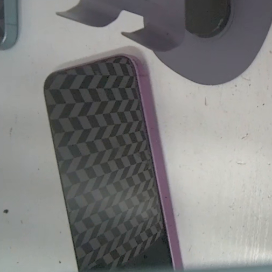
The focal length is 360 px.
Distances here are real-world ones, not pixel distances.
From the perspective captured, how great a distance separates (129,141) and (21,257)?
0.119 m

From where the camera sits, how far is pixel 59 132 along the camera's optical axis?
0.292 meters

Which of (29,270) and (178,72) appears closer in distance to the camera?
(178,72)

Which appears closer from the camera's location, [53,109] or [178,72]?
[178,72]

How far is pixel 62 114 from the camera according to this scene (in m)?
0.289

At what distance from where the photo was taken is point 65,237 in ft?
0.979

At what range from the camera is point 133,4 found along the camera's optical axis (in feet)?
0.597

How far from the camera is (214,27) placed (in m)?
0.220

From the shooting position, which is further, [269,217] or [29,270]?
[29,270]

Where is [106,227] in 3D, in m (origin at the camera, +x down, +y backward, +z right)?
(0.056, -0.272, -0.015)

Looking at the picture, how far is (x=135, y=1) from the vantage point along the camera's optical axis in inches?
7.10

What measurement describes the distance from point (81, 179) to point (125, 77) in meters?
0.071

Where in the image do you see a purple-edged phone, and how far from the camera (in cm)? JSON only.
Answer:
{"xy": [108, 161], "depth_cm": 26.9}

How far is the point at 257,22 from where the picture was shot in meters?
0.212

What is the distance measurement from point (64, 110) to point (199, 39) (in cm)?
10.5

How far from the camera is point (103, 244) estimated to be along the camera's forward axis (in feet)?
0.898

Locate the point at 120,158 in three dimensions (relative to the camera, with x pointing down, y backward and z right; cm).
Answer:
(1.4, -26.4, -0.7)
